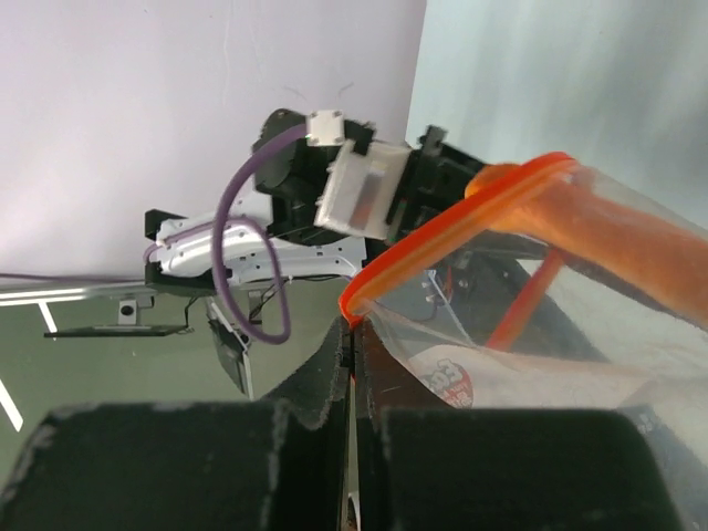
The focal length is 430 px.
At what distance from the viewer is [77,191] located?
79.8 centimetres

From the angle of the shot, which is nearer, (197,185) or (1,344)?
(197,185)

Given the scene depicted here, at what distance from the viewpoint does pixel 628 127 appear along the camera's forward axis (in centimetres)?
36.3

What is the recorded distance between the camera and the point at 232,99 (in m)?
0.770

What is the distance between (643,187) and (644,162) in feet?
0.068

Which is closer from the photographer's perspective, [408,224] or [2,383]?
[408,224]

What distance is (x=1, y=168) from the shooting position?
0.745 metres

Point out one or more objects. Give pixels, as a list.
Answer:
- zipper [465, 210]

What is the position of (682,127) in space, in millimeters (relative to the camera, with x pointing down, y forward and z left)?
(-102, 319, -241)

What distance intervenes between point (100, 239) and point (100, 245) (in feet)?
0.047

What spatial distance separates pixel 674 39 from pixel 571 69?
105mm

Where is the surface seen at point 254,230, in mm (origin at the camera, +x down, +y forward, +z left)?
(-34, 439, 105)

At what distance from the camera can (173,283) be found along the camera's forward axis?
508 mm

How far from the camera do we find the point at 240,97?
2.537 feet

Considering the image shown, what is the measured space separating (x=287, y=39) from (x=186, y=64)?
175 mm

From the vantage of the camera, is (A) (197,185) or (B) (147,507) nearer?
(B) (147,507)

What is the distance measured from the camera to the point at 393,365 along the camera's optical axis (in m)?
0.095

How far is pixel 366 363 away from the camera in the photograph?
9.7 cm
